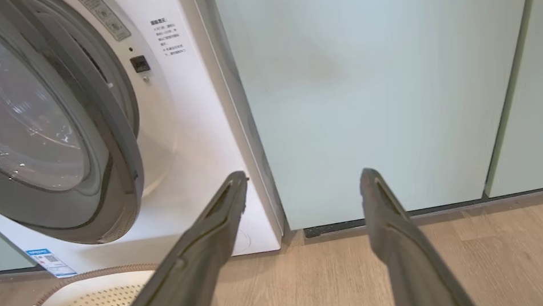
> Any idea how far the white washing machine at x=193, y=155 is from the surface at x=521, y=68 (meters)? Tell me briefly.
Around 0.547 metres.
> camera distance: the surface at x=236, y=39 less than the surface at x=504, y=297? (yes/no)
Yes.
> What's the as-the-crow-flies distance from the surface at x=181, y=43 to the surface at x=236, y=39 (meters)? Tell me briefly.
Around 0.072 metres.
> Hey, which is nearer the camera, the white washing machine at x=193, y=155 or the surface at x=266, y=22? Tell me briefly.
Looks like the surface at x=266, y=22.
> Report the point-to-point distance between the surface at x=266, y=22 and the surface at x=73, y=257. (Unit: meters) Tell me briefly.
Roughly 0.708 metres.
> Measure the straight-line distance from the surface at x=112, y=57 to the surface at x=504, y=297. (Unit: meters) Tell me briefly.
About 0.758 metres apart.
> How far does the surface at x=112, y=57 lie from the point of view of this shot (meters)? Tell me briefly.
Around 0.409 metres.
